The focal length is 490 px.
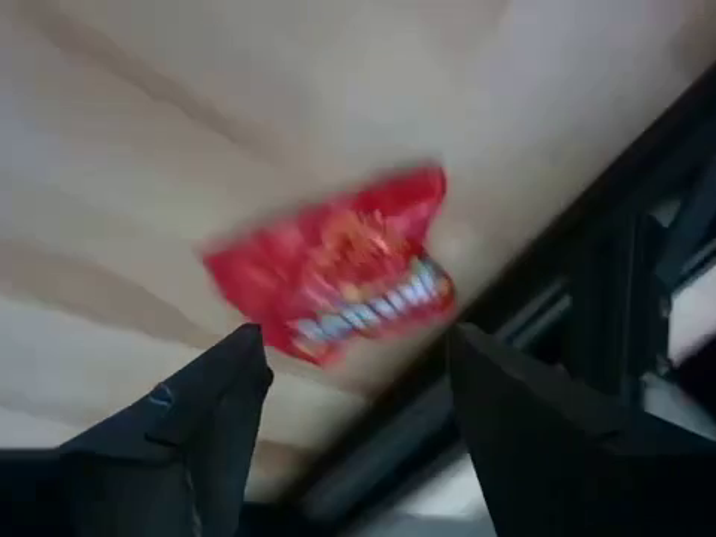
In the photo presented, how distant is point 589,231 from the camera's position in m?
0.187

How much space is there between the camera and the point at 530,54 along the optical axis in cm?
15.0

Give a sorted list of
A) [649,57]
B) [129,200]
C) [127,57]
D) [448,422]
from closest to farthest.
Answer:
[127,57] → [129,200] → [649,57] → [448,422]

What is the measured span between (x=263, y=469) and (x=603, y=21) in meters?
0.243

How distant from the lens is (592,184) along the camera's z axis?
0.191 m

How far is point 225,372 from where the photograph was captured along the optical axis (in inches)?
3.07

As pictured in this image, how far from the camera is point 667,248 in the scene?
179 millimetres

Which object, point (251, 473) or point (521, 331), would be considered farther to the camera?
point (251, 473)

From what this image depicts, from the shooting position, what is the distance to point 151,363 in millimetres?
184

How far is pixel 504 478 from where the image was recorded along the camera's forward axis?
84mm

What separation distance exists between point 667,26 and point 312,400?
0.640 ft

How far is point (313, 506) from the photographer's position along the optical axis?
263 millimetres

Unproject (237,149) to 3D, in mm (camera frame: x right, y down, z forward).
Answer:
(-36, -35, 141)

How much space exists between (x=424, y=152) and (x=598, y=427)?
112mm

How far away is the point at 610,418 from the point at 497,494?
0.028 meters

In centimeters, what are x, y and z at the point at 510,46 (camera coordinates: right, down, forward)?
(4.5, -6.6, 14.7)

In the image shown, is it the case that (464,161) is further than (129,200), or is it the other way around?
(464,161)

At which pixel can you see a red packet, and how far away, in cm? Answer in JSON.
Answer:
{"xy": [336, 272], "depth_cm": 17.4}
